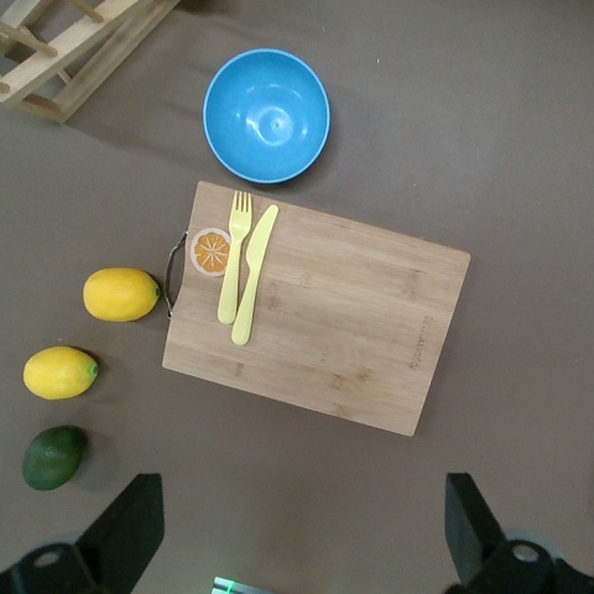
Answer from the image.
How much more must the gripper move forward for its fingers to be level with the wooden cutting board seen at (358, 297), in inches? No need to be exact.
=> Roughly 16in
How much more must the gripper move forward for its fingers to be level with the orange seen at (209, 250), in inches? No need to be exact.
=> Roughly 16in
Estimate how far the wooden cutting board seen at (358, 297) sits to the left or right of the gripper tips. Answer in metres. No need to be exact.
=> 0.04m right
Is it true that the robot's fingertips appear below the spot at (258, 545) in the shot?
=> No
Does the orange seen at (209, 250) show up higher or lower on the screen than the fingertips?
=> Higher
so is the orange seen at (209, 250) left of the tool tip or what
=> Yes
